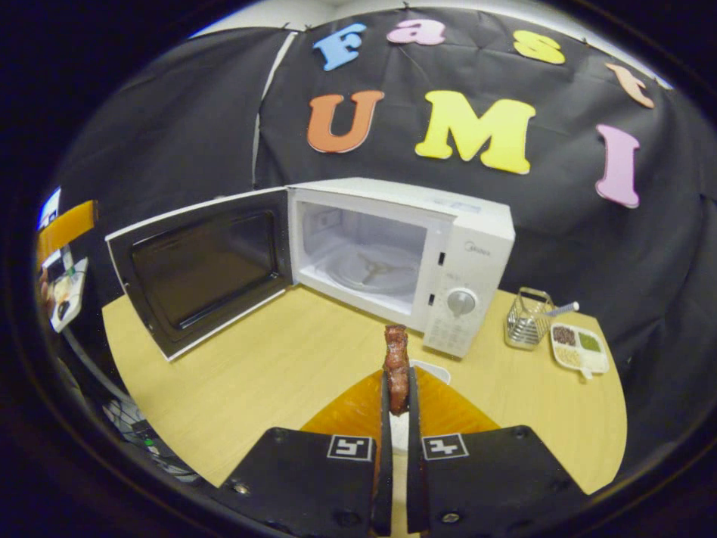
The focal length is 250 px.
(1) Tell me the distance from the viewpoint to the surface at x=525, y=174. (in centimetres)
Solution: 51.8 centimetres.
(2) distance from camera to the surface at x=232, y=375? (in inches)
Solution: 12.4 inches.
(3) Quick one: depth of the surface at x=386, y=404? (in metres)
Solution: 0.097 metres.
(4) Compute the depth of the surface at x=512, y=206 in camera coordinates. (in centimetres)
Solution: 57.5 centimetres.
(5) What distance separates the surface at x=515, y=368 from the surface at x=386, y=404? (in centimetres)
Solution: 38.4 centimetres.
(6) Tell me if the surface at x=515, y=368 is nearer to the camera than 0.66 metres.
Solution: Yes.
